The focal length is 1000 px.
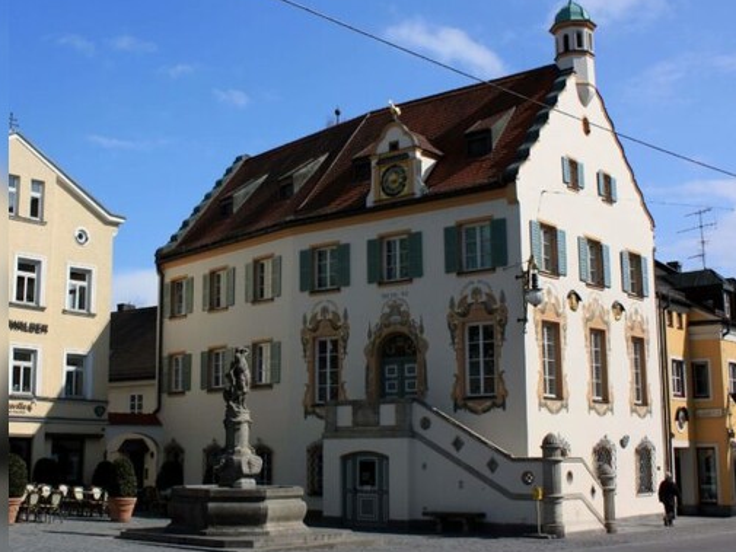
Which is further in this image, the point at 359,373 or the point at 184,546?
the point at 359,373

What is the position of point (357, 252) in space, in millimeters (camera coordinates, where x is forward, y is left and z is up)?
(32336, 328, 754)

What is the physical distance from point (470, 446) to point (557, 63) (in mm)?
13995

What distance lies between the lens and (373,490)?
29.0 meters

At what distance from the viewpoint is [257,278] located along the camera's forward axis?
1423 inches

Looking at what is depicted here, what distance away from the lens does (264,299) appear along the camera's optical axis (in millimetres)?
35407

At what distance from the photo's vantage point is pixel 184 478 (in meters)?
38.0

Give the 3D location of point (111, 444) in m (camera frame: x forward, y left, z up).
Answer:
(36.65, 9.31, -6.14)

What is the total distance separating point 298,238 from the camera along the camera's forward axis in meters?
34.3

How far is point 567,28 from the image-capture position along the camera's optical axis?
110 ft

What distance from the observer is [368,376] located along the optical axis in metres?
31.5

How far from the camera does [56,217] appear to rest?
114ft

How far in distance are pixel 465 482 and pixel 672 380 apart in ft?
45.6

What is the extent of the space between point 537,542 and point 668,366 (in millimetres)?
15154

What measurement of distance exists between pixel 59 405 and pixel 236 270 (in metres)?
7.80

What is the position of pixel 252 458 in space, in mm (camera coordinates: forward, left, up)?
(22656, 2594, -4108)

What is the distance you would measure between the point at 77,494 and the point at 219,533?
34.9 ft

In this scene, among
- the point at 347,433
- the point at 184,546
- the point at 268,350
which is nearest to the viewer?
the point at 184,546

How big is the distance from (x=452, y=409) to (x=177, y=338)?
14.6 m

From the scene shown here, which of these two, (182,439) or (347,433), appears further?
(182,439)

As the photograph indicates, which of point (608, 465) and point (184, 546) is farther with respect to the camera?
point (608, 465)

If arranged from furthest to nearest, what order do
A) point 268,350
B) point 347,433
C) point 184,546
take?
1. point 268,350
2. point 347,433
3. point 184,546

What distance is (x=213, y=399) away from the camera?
37.5m
